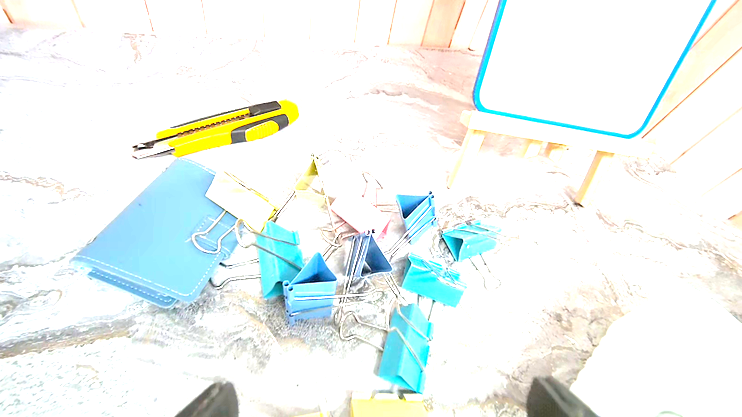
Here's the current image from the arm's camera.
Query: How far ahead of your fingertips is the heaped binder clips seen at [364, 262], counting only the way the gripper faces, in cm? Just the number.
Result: 13
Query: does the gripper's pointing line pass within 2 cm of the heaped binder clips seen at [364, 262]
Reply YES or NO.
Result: NO
